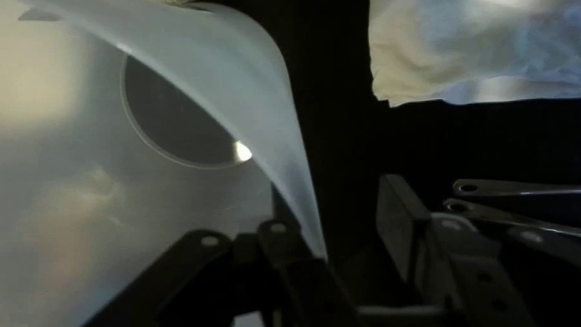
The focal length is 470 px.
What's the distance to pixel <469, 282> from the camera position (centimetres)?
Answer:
9.9 centimetres
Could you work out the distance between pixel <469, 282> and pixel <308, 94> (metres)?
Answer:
0.356 metres
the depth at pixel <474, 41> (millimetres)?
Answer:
392 millimetres
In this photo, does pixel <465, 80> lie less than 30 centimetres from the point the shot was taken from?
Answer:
no
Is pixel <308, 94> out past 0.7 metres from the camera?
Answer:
no
